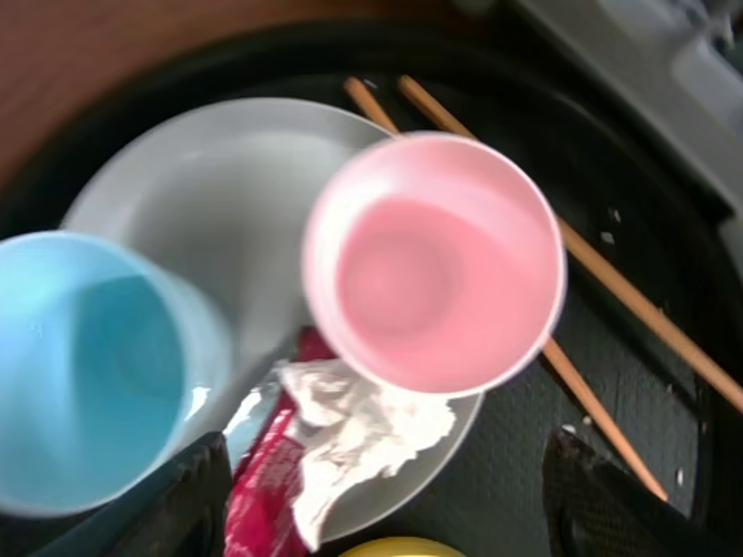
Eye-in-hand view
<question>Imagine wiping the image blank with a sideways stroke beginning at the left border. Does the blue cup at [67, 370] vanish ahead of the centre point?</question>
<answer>yes</answer>
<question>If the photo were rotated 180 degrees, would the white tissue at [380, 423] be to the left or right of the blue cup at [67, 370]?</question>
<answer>left</answer>
